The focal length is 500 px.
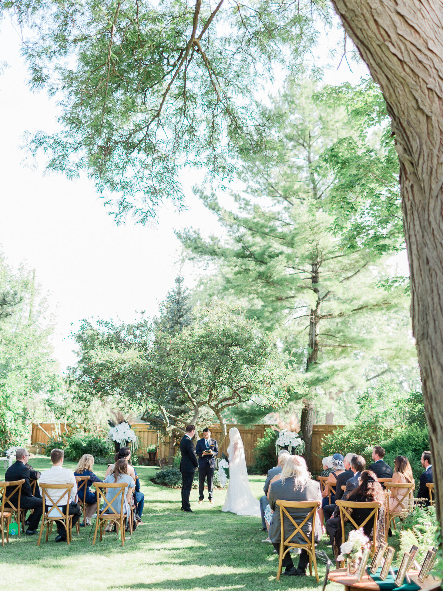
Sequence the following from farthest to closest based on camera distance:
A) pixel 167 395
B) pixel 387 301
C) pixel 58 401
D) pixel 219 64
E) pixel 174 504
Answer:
pixel 58 401 > pixel 387 301 > pixel 167 395 > pixel 174 504 > pixel 219 64

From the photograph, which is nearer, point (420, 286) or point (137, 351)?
point (420, 286)

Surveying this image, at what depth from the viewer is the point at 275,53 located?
709 centimetres

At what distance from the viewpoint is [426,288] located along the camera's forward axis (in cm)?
254

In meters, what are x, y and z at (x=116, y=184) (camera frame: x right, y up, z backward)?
(-1.43, 1.51, -6.79)

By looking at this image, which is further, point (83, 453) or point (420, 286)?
point (83, 453)

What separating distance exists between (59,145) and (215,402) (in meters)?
9.89

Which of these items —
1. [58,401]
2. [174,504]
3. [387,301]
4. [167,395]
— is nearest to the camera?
[174,504]

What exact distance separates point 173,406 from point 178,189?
10.5 meters

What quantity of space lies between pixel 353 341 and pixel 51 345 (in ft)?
87.4

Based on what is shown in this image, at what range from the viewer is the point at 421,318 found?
256 centimetres

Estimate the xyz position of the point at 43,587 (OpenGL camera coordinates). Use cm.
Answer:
(-178, -291, -503)

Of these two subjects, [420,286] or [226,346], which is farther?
[226,346]

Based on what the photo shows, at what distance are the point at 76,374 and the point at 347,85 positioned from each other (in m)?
10.9

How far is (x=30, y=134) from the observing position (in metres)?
6.39

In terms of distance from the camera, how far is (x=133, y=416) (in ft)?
102

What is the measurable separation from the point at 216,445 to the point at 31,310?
101 ft

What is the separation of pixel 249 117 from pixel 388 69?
4.90 m

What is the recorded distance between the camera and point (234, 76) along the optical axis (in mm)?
7265

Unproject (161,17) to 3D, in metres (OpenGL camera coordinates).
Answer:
(-0.83, 3.86, -6.89)

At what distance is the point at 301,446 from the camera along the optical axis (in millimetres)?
13372

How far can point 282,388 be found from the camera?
1346cm

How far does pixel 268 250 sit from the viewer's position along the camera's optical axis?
54.0 ft
